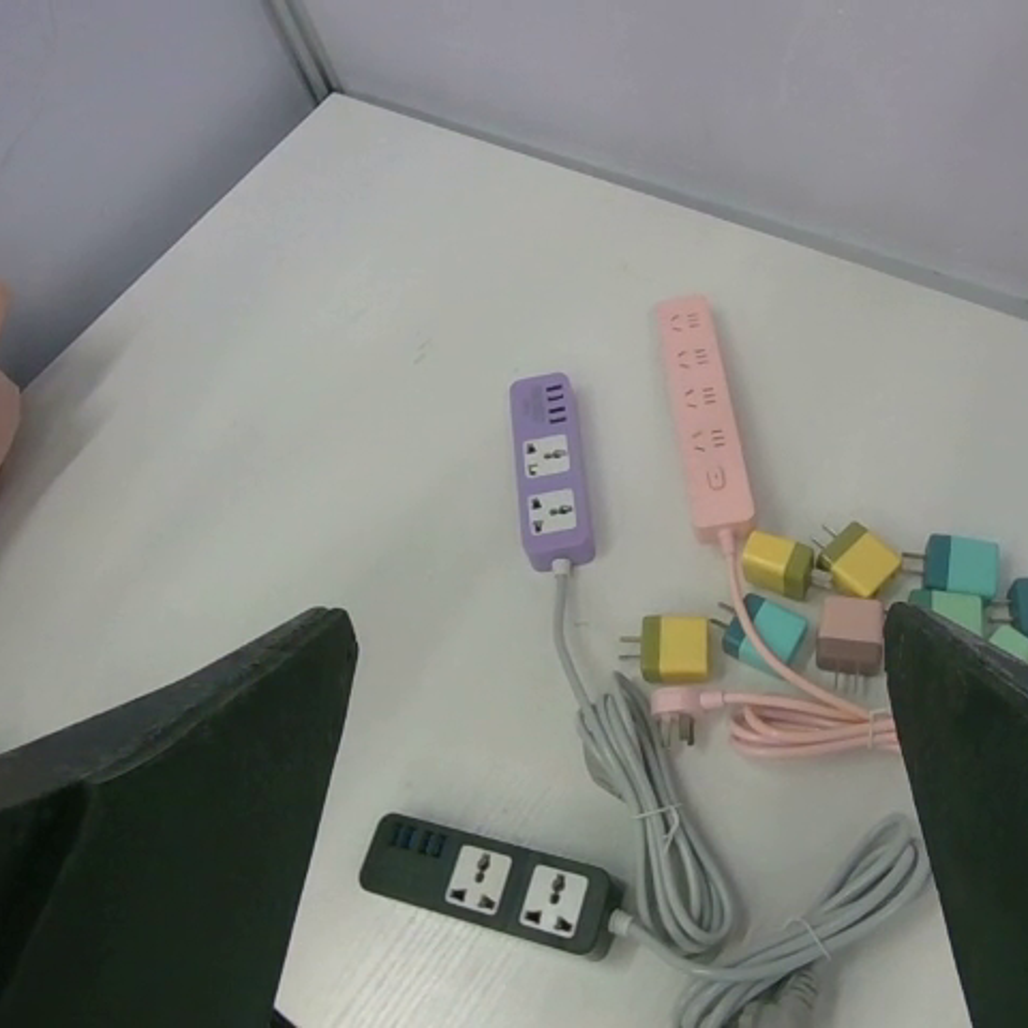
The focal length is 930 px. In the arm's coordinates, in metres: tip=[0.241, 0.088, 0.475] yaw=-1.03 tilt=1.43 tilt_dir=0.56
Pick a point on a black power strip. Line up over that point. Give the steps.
Black power strip: pixel (504, 887)
Where the gripper would land: (733, 947)
Gap right in the picture: about -0.132 m
Gap up in the picture: about 0.030 m
Picture right, in the arm's axes = (cos(yaw), sin(yaw)) = (cos(-1.03), sin(-1.03)) = (0.515, -0.857)
Picture up, in the arm's axes = (-sin(yaw), cos(yaw)) = (0.857, 0.515)
Move = gap right * picture right + gap up * picture up = -0.132 * (0.515, -0.857) + 0.030 * (0.857, 0.515) = (-0.042, 0.129) m
Goal = tip + move = (0.241, 0.088) + (-0.042, 0.129) = (0.199, 0.217) m
Distance to move = sqrt((-0.042)^2 + 0.129^2) = 0.136 m
Lined up to begin with (within 0.02 m)? 0.136 >= 0.02, so no
